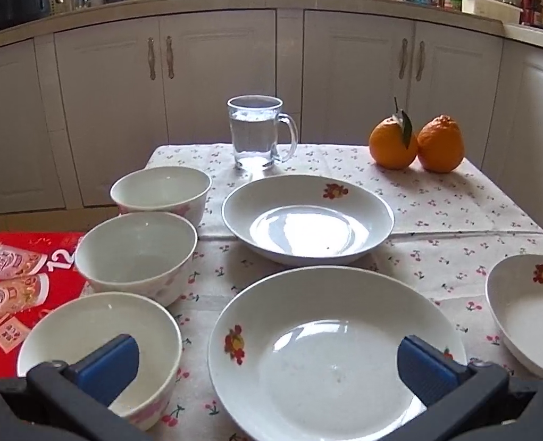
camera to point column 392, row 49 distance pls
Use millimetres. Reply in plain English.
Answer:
Measured from the camera, point column 392, row 49 is 1216 mm away.
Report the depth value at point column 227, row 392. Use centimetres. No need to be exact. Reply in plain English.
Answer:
Looking through the camera, point column 227, row 392 is about 23 cm away.
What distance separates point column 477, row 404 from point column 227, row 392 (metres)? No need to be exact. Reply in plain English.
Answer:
Point column 477, row 404 and point column 227, row 392 sit about 0.19 m from each other.
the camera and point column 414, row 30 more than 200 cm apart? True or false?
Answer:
False.
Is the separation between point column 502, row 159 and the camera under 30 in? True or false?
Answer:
False.
